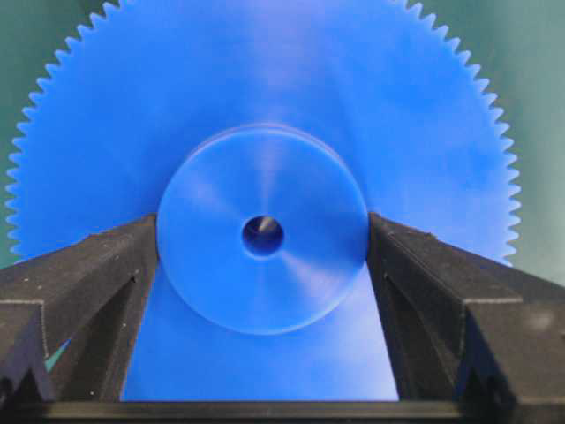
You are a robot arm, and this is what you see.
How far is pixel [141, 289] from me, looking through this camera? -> Its depth is about 0.152 meters.
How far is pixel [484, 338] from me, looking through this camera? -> Its depth is about 0.088 meters.
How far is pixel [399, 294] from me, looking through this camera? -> Its depth is about 0.133 meters.
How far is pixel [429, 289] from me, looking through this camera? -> Its depth is about 0.108 meters.
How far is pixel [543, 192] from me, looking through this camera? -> Its depth is about 0.220 meters.
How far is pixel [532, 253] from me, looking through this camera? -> Its depth is about 0.224 meters.
